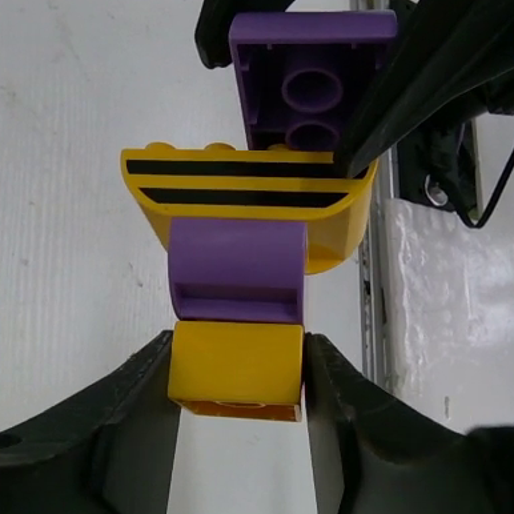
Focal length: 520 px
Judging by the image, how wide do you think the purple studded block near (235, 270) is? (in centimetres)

3.1 cm

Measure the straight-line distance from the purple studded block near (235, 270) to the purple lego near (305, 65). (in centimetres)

4.6 cm

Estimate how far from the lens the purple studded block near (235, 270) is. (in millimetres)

120 mm

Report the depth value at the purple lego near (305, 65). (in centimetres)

10.2 cm

